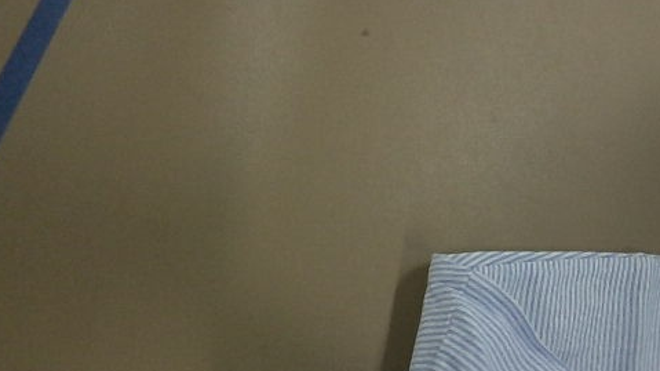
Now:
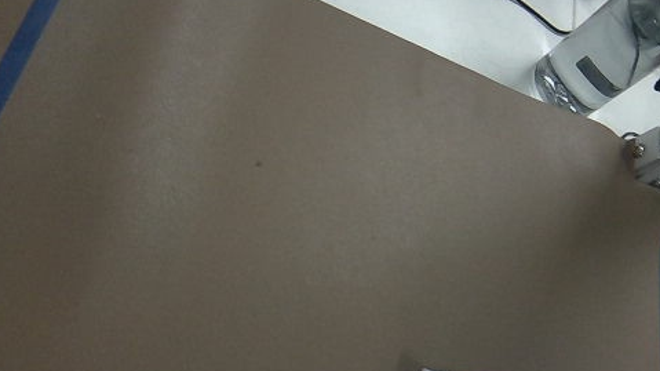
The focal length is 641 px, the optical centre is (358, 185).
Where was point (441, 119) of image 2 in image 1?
out of view
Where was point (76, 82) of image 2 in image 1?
out of view
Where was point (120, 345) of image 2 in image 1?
[222, 216]
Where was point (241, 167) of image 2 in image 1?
[347, 34]
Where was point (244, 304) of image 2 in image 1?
[355, 181]
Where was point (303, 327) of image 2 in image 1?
[420, 210]
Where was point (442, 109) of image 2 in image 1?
out of view
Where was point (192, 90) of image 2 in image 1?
out of view
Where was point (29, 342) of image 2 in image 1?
[125, 206]
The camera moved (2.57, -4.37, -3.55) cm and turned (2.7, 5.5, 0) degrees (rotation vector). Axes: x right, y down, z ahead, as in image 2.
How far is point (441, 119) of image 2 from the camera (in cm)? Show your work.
Same point in image 1: out of view, so can't triangulate
Depth by eye ≈ 38.5 cm
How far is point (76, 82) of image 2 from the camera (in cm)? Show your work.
Same point in image 1: out of view, so can't triangulate
Depth by eye ≈ 29.7 cm
